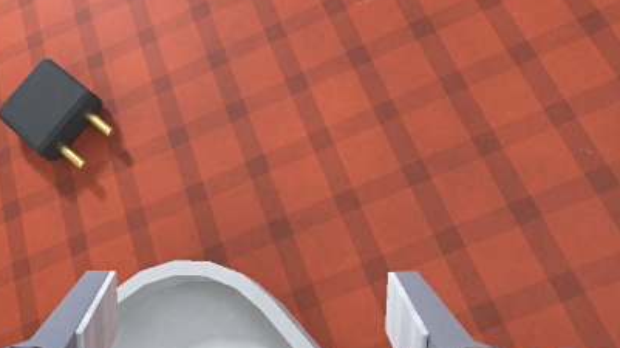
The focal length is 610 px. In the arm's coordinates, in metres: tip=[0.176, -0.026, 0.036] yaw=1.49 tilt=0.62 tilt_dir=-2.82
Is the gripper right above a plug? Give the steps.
Plug: at (53, 112)
Where the gripper would land if lowered vertically: (318, 330)
Error right in the picture ≈ -0.115 m
Error up in the picture ≈ 0.097 m
Picture right, in the arm's axes = (cos(yaw), sin(yaw)) = (cos(1.49), sin(1.49)) = (0.081, 0.997)
Picture up, in the arm's axes = (-sin(yaw), cos(yaw)) = (-0.997, 0.081)
Move = error right * picture right + error up * picture up = -0.115 * (0.081, 0.997) + 0.097 * (-0.997, 0.081) = (-0.106, -0.107) m
Target = tip + move = (0.176, -0.026) + (-0.106, -0.107) = (0.070, -0.133) m
Distance to move = sqrt((-0.106)^2 + (-0.107)^2) = 0.151 m
Lined up (within 0.02 m)? 0.151 >= 0.02, so no
